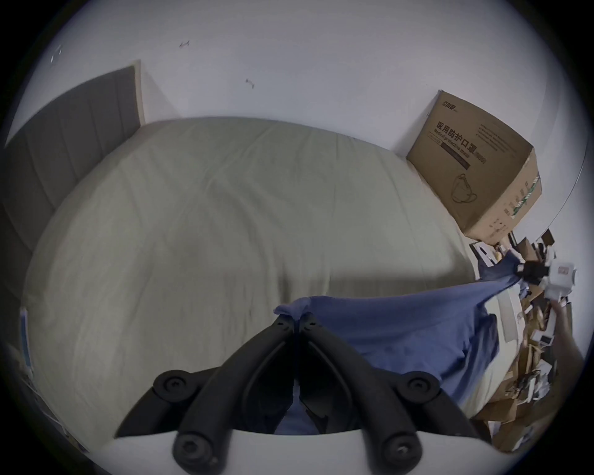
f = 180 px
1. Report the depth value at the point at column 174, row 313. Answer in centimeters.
The point at column 174, row 313 sits about 17.2 centimetres away.
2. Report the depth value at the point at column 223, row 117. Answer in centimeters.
The point at column 223, row 117 sits about 62.1 centimetres away.
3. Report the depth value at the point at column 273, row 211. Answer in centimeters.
The point at column 273, row 211 sits about 31.4 centimetres away.
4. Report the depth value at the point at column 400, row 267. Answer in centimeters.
The point at column 400, row 267 sits about 30.1 centimetres away.
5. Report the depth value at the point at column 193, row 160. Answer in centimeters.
The point at column 193, row 160 sits about 37.1 centimetres away.
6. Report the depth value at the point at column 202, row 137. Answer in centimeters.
The point at column 202, row 137 sits about 46.7 centimetres away.
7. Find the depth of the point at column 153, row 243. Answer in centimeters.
21.8 centimetres.
